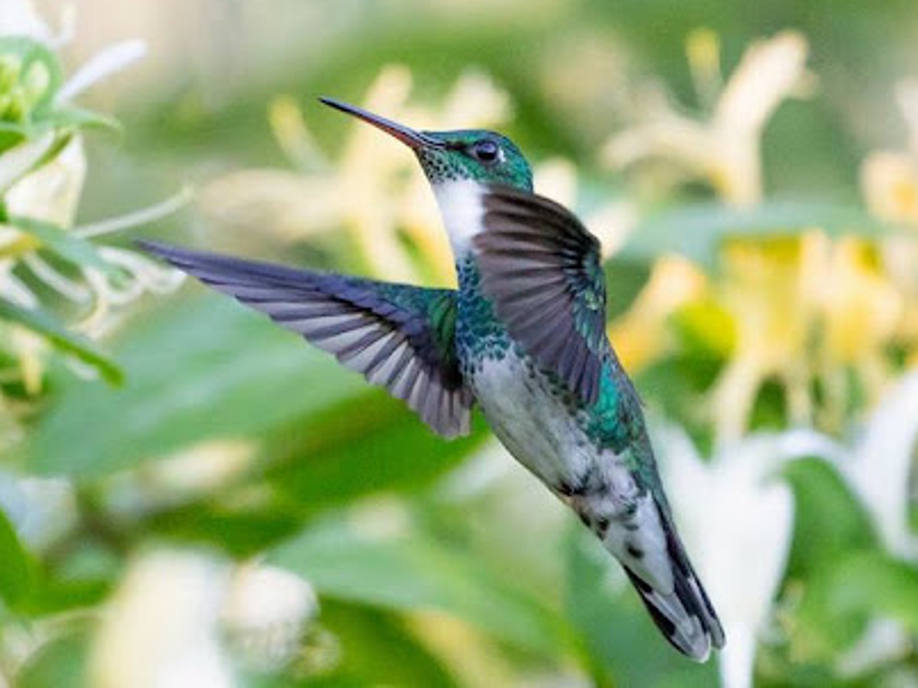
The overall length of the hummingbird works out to 9.8 cm.
